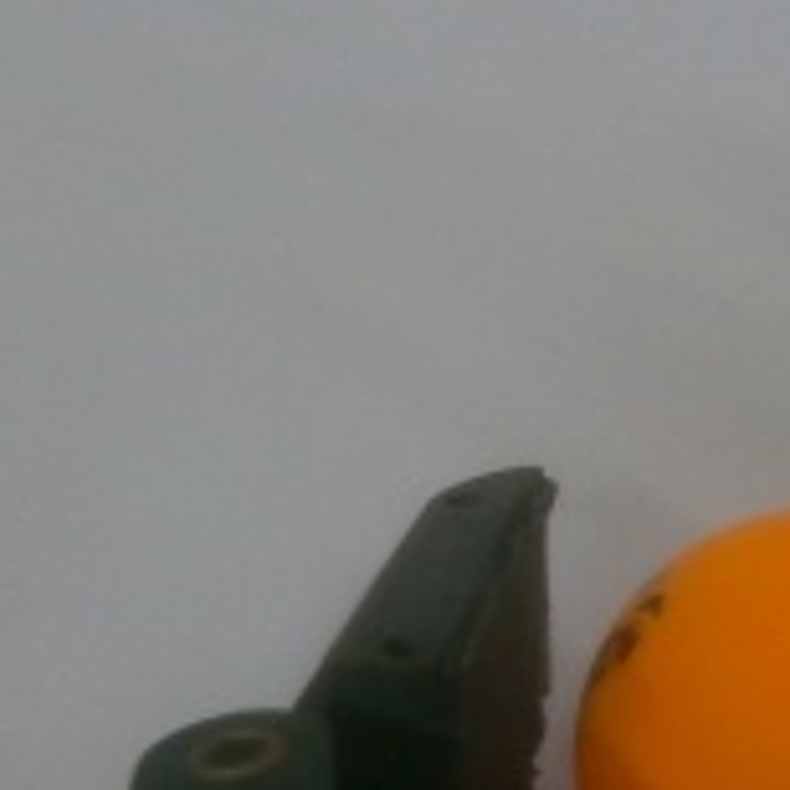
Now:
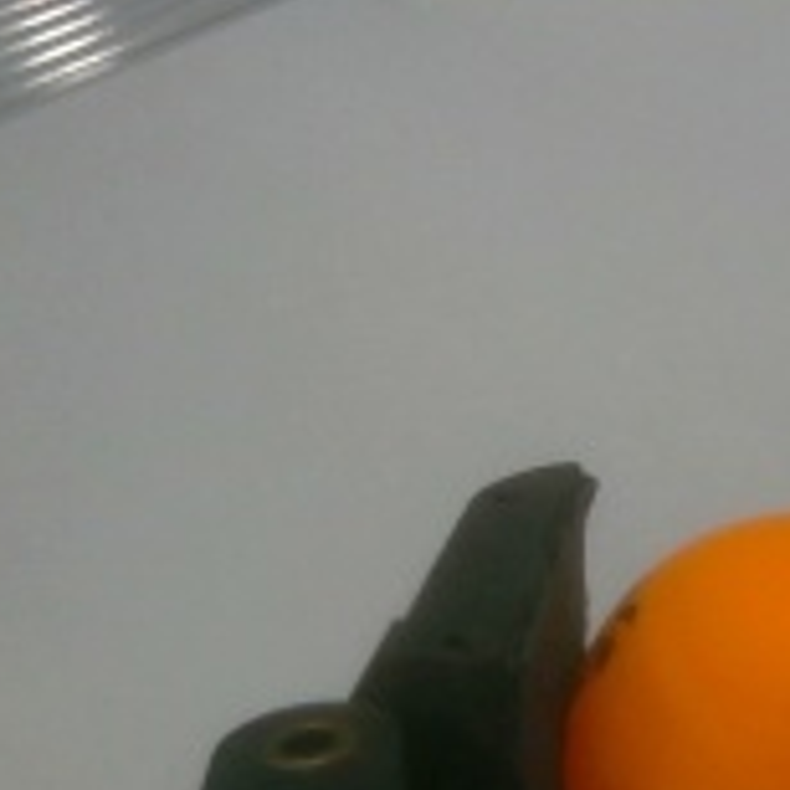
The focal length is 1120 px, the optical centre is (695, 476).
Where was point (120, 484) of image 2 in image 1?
out of view
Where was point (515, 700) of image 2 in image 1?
on the gripper
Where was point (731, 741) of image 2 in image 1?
moved
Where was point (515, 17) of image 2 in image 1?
out of view
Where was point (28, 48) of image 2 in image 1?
out of view
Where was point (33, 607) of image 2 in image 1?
out of view
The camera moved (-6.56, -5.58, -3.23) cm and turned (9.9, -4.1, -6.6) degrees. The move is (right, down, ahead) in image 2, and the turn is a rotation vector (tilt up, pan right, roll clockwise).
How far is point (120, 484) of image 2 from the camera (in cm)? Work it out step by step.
In image 1: out of view, so can't triangulate
Depth by eye: about 21.9 cm
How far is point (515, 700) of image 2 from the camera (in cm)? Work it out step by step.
In image 1: it moves with the camera, so can't triangulate
Depth by eye: about 7.1 cm
